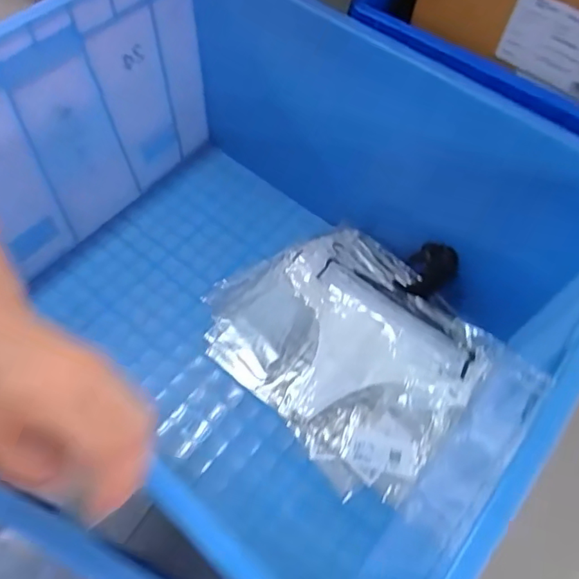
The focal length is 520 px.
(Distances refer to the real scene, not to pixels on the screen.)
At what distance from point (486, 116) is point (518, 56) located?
7.8 cm

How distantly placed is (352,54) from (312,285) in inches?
14.08

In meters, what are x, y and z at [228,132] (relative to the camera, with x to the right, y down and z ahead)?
(-0.117, -0.299, 0.978)

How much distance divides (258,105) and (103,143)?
267 mm

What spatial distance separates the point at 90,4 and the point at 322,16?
0.291 meters

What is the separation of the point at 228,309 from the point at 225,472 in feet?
0.835

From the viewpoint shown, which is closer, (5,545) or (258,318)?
(5,545)

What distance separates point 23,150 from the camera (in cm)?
71.9

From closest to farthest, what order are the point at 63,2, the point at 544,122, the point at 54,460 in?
1. the point at 54,460
2. the point at 544,122
3. the point at 63,2

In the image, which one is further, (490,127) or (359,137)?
(359,137)

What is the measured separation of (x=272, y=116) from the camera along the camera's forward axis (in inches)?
35.28

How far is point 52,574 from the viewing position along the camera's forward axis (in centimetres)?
49.4

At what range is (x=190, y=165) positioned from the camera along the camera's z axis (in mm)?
988

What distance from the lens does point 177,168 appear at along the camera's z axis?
3.224 feet

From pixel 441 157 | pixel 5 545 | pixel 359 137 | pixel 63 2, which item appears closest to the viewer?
pixel 5 545

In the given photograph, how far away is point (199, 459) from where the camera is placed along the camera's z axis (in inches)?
27.86

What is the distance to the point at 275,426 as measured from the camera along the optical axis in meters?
0.746

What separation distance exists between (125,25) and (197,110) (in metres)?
0.256

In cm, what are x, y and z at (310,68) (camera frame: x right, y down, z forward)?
(3.0, -32.2, 75.1)

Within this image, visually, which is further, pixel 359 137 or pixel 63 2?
pixel 359 137

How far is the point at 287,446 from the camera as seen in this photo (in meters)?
0.731

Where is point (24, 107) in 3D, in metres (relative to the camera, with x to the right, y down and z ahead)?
(-0.352, -0.242, 0.683)

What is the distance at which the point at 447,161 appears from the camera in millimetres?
734
